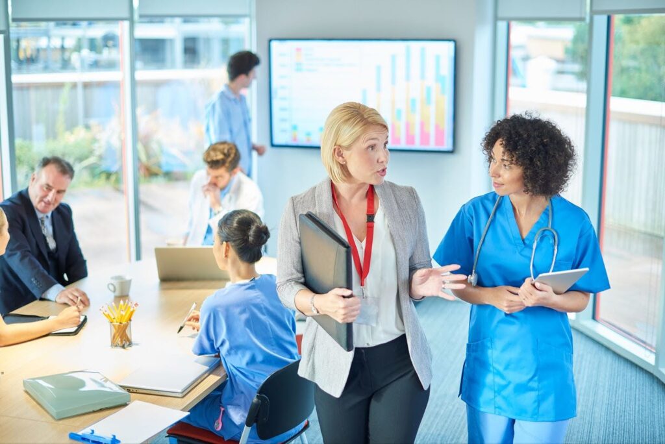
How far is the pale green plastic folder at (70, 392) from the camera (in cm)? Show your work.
Edges: (22, 382), (130, 401)
Physical size: about 35.2 cm
Size in the image = sqrt((130 - 22)^2 + (401 - 382)^2) = 110 px
Focal length: about 780 px
Distance from the camera = focal length * physical size / size in the image = 780 * 35.2 / 110 = 249.6 cm
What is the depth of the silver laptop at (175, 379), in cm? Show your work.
Edges: (118, 384), (219, 359)
Physical size: about 36.3 cm
Size in the image = sqrt((219 - 118)^2 + (384 - 359)^2) = 104 px
Distance from the camera = focal length * physical size / size in the image = 780 * 36.3 / 104 = 272.2 cm
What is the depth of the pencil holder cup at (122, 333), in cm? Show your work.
Edges: (121, 323), (121, 348)
Physical size: about 9.8 cm
Size in the image = 348 - 323 = 25 px
Distance from the camera = focal length * physical size / size in the image = 780 * 9.8 / 25 = 305.8 cm
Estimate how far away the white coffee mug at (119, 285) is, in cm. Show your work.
Edges: (107, 286), (131, 286)
Physical size: about 11.5 cm
Size in the image = 131 - 107 = 24 px
Distance from the camera = focal length * physical size / size in the image = 780 * 11.5 / 24 = 373.8 cm
